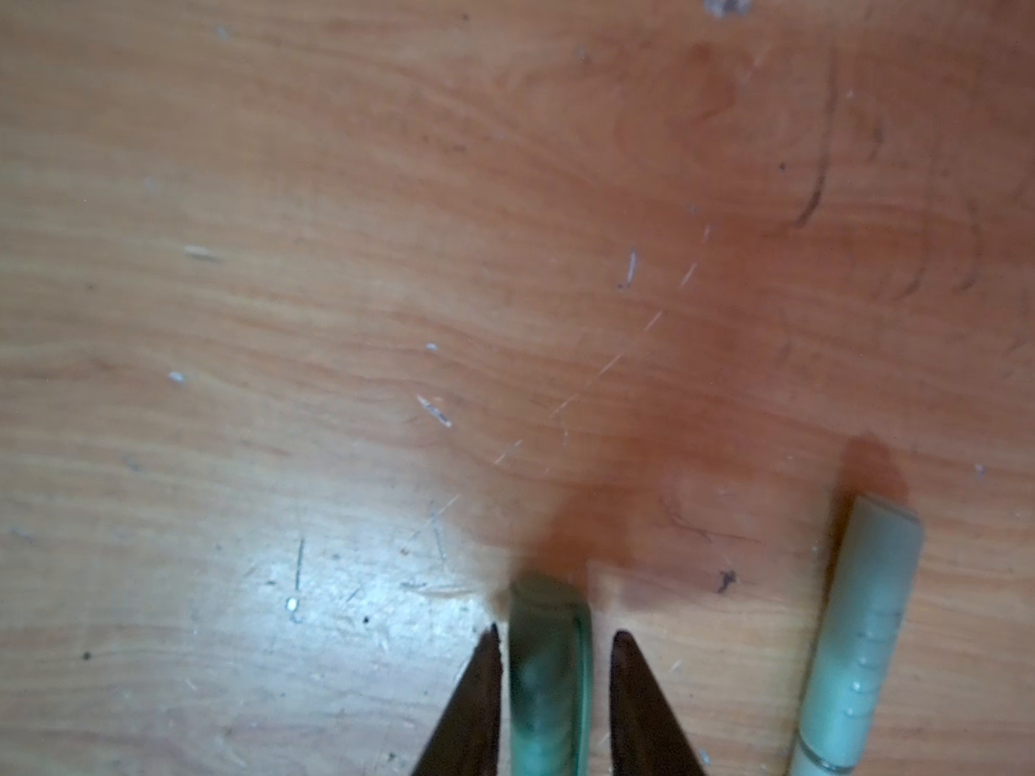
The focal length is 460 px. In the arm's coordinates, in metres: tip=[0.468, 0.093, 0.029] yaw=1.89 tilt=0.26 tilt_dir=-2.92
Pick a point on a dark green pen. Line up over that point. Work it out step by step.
Dark green pen: at (545, 710)
Where the gripper would land: (559, 661)
Offset right in the picture ≈ -0.003 m
Offset up in the picture ≈ -0.009 m
Picture right, in the arm's axes = (cos(yaw), sin(yaw)) = (cos(1.89), sin(1.89)) = (-0.314, 0.949)
Picture up, in the arm's axes = (-sin(yaw), cos(yaw)) = (-0.949, -0.314)
Move = offset right × picture right + offset up × picture up = -0.003 × (-0.314, 0.949) + (-0.009) × (-0.949, -0.314) = (0.009, 0.000) m
New position = tip + move = (0.468, 0.093) + (0.009, 0.000) = (0.477, 0.093) m
Length of the move = √(0.009² + 0.000²) = 0.009 m
Lined up already (within 0.02 m)? 0.009 < 0.02, so yes
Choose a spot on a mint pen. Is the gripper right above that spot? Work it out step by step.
Mint pen: at (852, 652)
Where the gripper would land: (559, 661)
Offset right in the picture ≈ 0.061 m
Offset up in the picture ≈ 0.001 m
Picture right, in the arm's axes = (cos(yaw), sin(yaw)) = (cos(1.89), sin(1.89)) = (-0.314, 0.949)
Picture up, in the arm's axes = (-sin(yaw), cos(yaw)) = (-0.949, -0.314)
Move = offset right × picture right + offset up × picture up = 0.061 × (-0.314, 0.949) + 0.001 × (-0.949, -0.314) = (-0.020, 0.058) m
New position = tip + move = (0.468, 0.093) + (-0.020, 0.058) = (0.448, 0.151) m
Length of the move = √((-0.020)² + 0.058²) = 0.061 m
Lined up (within 0.02 m)? 0.061 ≥ 0.02, so no
